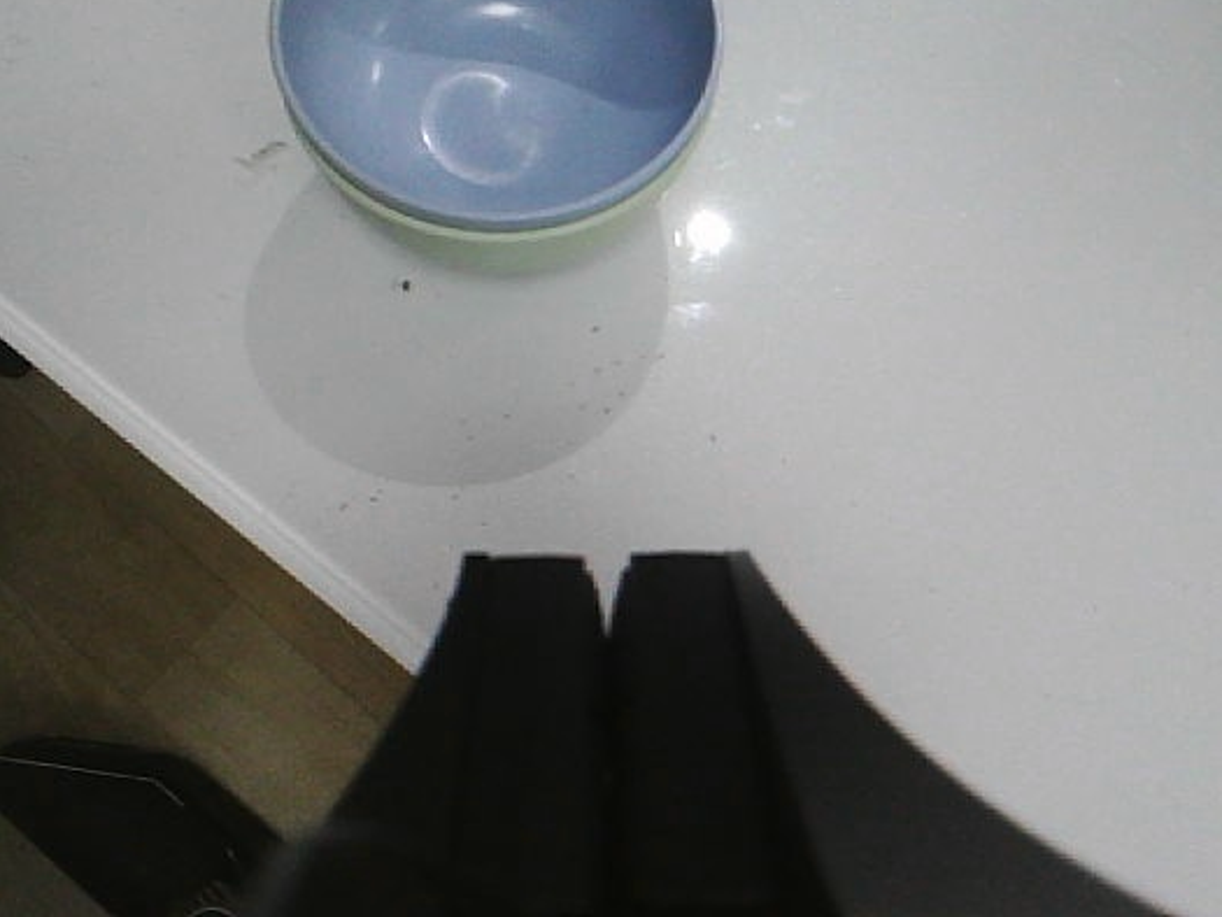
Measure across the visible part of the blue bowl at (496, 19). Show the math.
Actual size: about 13.2 cm
Edges: (273, 41), (718, 41)
Size in the image = 718 - 273 = 445 px
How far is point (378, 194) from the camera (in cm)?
32.6
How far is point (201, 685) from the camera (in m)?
1.005
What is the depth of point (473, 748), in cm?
8.5
